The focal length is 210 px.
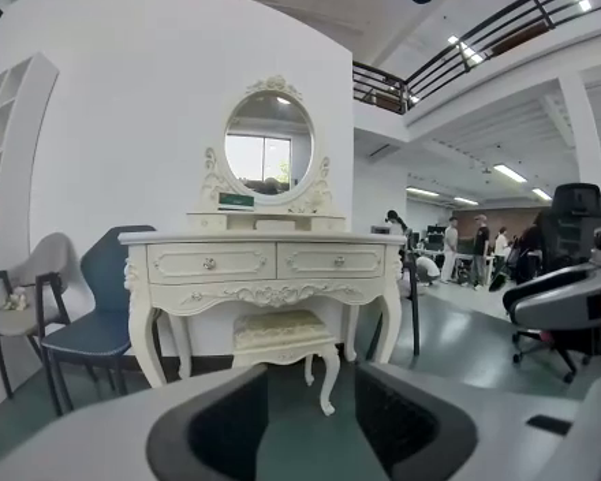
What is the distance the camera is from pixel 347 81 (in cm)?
111.1

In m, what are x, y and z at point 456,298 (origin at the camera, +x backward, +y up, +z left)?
(-2.428, -0.786, -2.259)

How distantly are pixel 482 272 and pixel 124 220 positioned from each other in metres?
5.23

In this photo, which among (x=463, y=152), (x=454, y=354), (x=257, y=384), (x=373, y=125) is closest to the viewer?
(x=257, y=384)

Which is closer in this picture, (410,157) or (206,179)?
(206,179)

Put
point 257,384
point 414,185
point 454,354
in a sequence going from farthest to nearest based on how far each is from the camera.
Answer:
1. point 414,185
2. point 454,354
3. point 257,384

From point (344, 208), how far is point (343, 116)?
1.779 ft

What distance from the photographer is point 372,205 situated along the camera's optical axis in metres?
3.81

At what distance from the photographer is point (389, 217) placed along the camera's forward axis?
3.14m

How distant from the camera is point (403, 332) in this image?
141.4cm

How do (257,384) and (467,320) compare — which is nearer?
(257,384)

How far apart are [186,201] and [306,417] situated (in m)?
1.10

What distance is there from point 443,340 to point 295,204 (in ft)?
4.75

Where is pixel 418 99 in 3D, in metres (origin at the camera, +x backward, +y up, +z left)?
(-2.816, 2.398, -1.889)

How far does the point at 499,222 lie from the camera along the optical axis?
396.3cm

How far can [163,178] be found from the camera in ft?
2.90

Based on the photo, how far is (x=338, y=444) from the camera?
0.52 m

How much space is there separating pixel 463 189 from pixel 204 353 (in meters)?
6.20

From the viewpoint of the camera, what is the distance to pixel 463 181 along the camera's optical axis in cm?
405.1

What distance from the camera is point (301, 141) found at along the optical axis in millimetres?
1043

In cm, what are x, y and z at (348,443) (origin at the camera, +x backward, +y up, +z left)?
(-52.5, -73.6, -17.1)

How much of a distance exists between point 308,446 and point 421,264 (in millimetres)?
3755

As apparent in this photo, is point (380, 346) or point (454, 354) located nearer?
point (380, 346)
